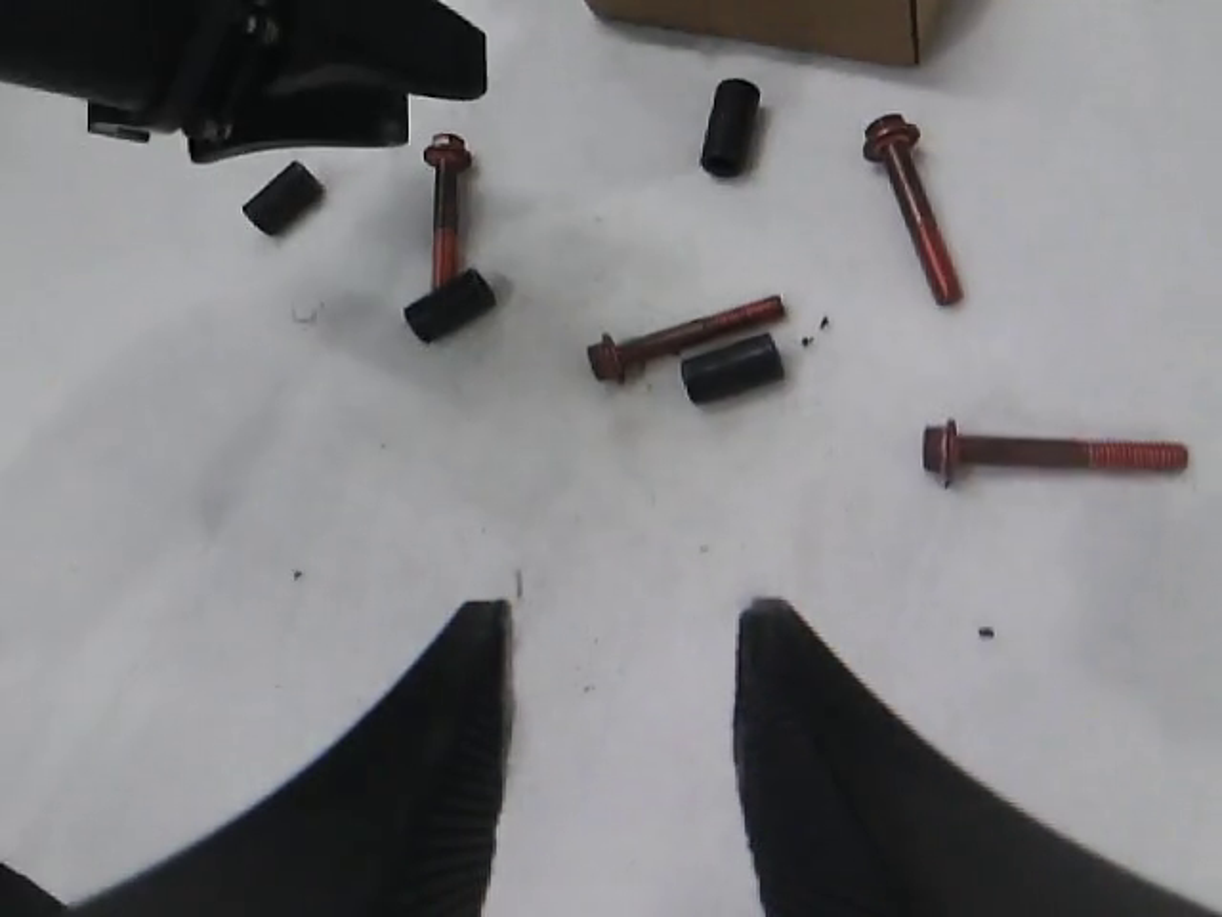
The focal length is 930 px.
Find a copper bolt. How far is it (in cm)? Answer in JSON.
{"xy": [892, 138], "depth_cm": 33.7}
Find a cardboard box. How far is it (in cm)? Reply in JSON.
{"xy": [863, 29], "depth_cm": 34.7}
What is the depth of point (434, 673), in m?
0.094
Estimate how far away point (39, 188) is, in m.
0.520
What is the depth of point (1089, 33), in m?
0.339
